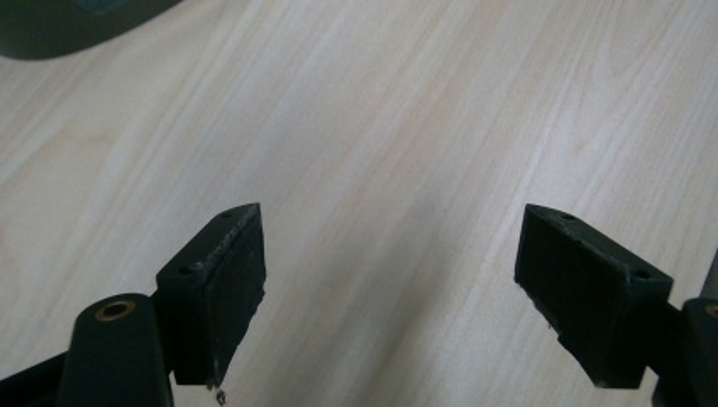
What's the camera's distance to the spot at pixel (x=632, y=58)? Approx. 16 centimetres
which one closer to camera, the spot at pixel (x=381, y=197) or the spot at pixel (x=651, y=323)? The spot at pixel (x=651, y=323)
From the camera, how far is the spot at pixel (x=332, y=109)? Approx. 15 centimetres
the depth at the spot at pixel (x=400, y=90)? Approx. 16 centimetres
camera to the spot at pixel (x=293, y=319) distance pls Approx. 14 centimetres
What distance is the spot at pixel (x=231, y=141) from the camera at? Approx. 15 centimetres
